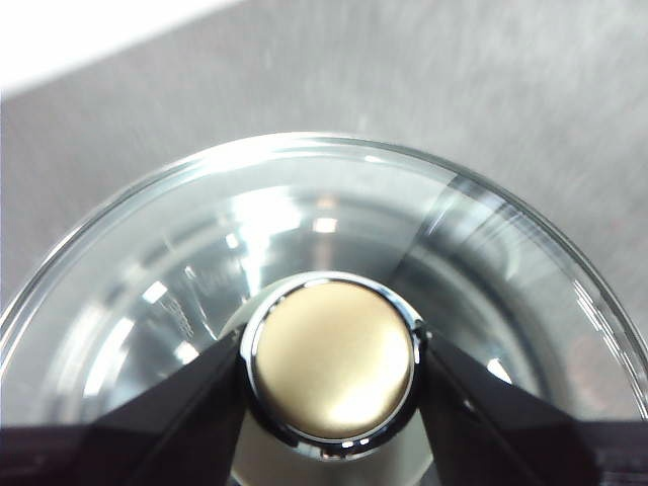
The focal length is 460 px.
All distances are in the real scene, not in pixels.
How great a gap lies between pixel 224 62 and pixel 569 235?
1.471 ft

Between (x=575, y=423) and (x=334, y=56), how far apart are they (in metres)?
0.600

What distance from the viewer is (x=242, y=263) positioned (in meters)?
0.234

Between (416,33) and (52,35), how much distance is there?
0.448 m

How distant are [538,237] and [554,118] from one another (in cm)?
39.0

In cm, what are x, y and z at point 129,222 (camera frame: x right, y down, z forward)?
(-9.3, -1.0, 21.3)

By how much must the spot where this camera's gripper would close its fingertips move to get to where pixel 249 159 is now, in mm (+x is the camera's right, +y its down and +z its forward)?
(-40, -68, 93)

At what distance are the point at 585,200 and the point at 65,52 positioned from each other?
0.609 metres

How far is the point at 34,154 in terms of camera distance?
48.7 centimetres

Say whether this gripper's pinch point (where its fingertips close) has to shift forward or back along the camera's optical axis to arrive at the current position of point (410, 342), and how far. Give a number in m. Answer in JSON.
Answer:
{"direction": "back", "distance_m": 0.020}

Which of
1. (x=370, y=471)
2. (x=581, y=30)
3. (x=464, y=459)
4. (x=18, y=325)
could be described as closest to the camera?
(x=464, y=459)

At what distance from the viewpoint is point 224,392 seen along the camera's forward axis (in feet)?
0.331

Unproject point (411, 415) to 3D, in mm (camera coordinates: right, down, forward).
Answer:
(18, 39, 105)

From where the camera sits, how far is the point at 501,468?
0.076 meters

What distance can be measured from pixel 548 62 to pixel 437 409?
61.5cm

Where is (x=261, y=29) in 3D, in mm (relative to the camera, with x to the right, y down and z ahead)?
(-94, -290, 626)

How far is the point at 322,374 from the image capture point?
104 millimetres

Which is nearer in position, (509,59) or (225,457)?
(225,457)

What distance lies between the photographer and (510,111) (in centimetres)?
54.0

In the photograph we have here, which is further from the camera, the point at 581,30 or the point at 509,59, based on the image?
the point at 581,30

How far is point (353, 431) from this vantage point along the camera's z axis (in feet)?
0.322

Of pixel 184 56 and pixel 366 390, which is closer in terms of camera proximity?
pixel 366 390

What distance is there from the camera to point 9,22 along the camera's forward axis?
1.584 feet

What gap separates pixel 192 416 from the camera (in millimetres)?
85

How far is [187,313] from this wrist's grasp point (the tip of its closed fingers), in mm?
122

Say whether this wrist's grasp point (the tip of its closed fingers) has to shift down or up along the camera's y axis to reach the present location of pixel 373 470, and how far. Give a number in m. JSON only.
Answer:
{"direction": "down", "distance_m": 0.032}

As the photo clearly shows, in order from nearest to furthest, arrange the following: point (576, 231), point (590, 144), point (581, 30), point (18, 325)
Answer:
point (18, 325) → point (576, 231) → point (590, 144) → point (581, 30)
